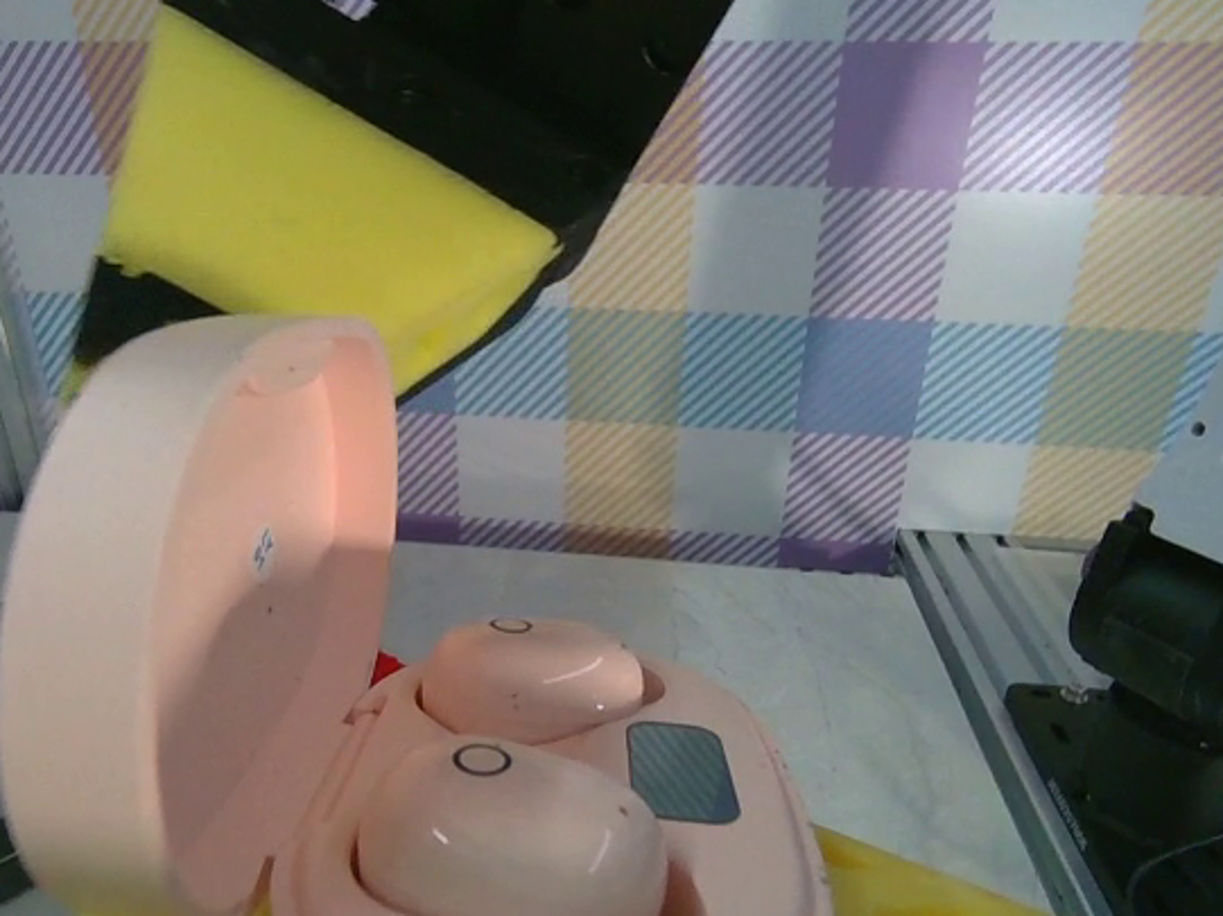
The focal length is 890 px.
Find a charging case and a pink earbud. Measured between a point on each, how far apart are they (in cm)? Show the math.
Charging case: pixel (116, 711), depth ≈ 4.9 cm
Pink earbud: pixel (512, 842), depth ≈ 5.9 cm
Difference across the image ≈ 2.4 cm
Depth difference = 5.9 − 4.9 = 1.0 cm
Distance = √(difference across the image² + depth difference²) = √(2.4² + 1.0²) = 2.6 cm
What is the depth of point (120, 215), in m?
0.097
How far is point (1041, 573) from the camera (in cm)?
63.1
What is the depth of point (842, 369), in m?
0.653
